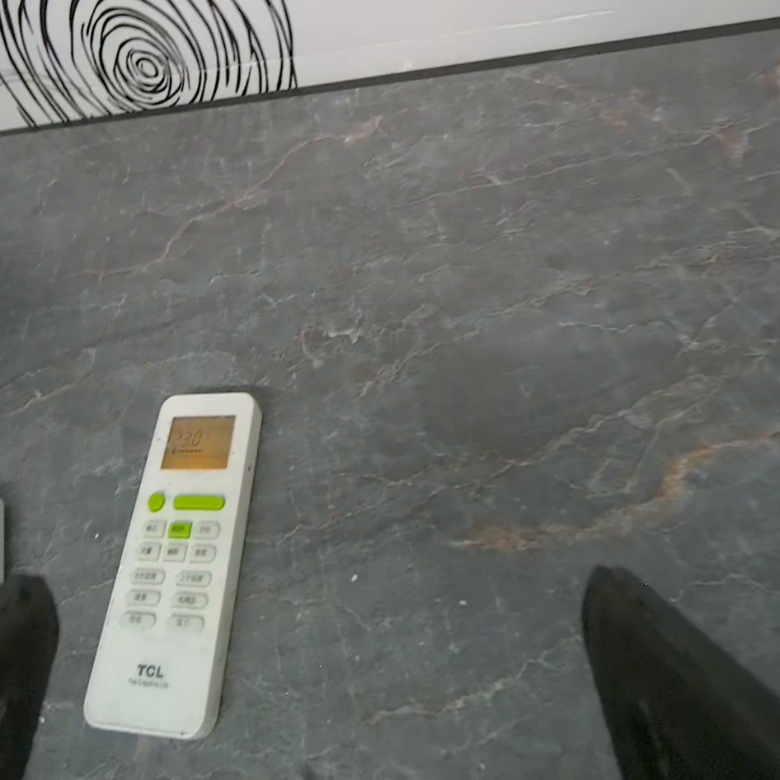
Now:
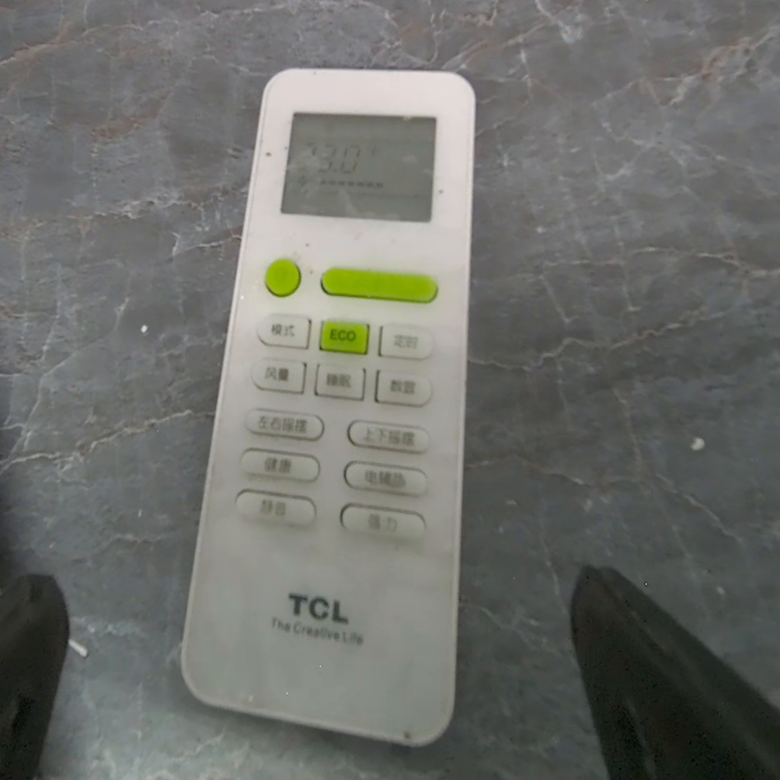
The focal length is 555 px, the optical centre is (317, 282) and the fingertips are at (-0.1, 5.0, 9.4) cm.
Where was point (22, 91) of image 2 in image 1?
[54, 410]
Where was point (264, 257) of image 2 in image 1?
[149, 491]
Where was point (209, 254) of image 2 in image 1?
[133, 492]
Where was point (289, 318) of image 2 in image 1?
[156, 522]
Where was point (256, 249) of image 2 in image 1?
[146, 487]
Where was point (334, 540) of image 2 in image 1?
[162, 634]
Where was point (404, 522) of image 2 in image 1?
[193, 621]
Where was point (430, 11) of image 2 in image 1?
[253, 355]
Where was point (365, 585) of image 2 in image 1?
[173, 655]
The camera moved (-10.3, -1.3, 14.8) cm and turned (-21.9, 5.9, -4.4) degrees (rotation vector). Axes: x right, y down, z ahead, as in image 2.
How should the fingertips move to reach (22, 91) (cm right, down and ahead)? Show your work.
In image 1: (54, 410)
Lens distortion: small, but non-square pixels can throw off triangulation
Depth ≈ 17.6 cm
Right of the camera ≈ -9.4 cm
Down from the camera ≈ -5.7 cm
From the fingertips = (right, down, depth) − fingertips = (-9.4, -5.7, 17.6) − (-0.1, 5.0, 9.4) = (-9.3, -10.7, 8.2) cm
Between the fingers? no
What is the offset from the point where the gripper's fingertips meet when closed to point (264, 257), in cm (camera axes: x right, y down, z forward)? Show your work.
In image 1: (149, 491)
Lens distortion: small
Without the rotation = (149, 491) rotated by (21.9, -5.9, 4.4) degrees = (89, 258)
Disparity in x = 89 − 264 = -175 px
Pixels from centre = 89 − 317 = -228 px
Depth = (focal length × move right − pixels from centre × move ahead) / disparity = (555 × (-10.3) − (-228) × 14.8) / (-175) = (-5716.5 − (-3374.4)) / (-175) = -2342.1 / (-175) = 13.4 cm
Right of the camera = (x − centre x) × depth / focal length = (264 − 317) × 13.4 / 555 = -1.3 cm
Down from the camera = (y − centre y) × depth / focal length = (257 − 282) × 13.4 / 555 = -0.6 cm
From the fingertips = (right, down, depth) − fingertips = (-1.3, -0.6, 13.4) − (-0.1, 5.0, 9.4) = (-1.2, -5.6, 4.0) cm
Between the fingers? no
